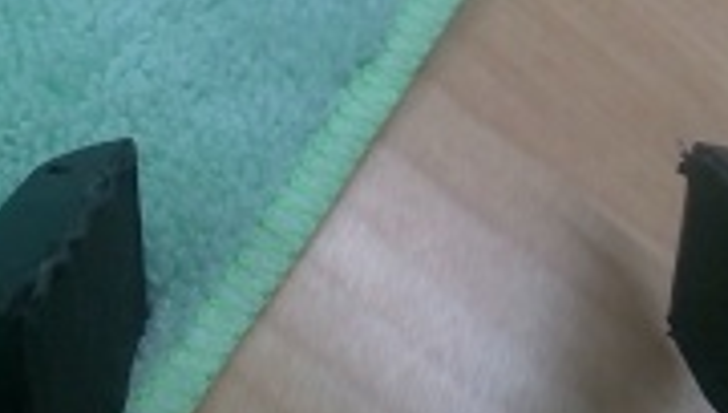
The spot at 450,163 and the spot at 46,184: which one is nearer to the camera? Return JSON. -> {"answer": "spot at 46,184"}
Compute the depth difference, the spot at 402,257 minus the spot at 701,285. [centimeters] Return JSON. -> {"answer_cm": 2.3}
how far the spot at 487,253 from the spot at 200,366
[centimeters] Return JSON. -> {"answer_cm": 3.8}
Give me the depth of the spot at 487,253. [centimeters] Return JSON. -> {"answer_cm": 11.4}
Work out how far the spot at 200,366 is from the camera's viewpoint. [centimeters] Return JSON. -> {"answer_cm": 10.5}
